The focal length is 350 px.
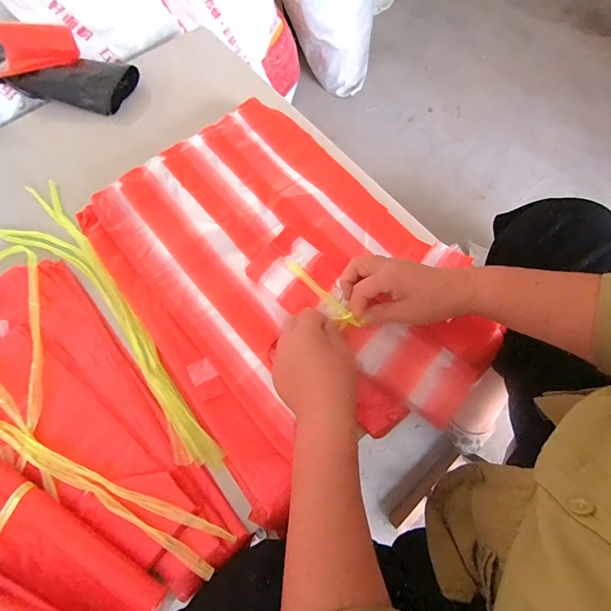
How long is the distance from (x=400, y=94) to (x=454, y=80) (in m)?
0.203

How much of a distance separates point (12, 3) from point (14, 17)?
0.021 metres

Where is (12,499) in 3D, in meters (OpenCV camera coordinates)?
(-0.316, 0.209, 0.376)

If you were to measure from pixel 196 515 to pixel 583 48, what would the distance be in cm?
181.5

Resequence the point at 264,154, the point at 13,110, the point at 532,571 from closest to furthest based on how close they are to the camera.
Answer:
1. the point at 532,571
2. the point at 264,154
3. the point at 13,110

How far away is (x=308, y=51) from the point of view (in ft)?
3.665

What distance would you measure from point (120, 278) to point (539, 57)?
1.577 m

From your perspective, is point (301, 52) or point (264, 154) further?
point (301, 52)

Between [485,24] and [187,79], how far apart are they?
1.281 m

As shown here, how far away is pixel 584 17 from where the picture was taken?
1280 millimetres

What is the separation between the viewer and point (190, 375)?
431 mm

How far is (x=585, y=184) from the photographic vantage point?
1052mm

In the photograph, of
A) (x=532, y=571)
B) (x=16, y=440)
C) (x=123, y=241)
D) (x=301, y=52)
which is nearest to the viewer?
(x=532, y=571)

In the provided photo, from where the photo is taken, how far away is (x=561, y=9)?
1.294 metres

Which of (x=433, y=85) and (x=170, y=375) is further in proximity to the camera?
(x=433, y=85)

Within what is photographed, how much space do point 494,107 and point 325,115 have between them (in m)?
0.572

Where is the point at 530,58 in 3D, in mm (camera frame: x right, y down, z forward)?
(802, -883, 1244)

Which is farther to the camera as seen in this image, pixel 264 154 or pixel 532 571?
pixel 264 154

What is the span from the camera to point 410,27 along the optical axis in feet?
4.327

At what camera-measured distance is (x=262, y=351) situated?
1.442 feet

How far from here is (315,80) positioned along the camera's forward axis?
1182 mm

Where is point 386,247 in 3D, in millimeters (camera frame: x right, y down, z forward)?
(113, -81, 486)

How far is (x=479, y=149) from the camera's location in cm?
112.2
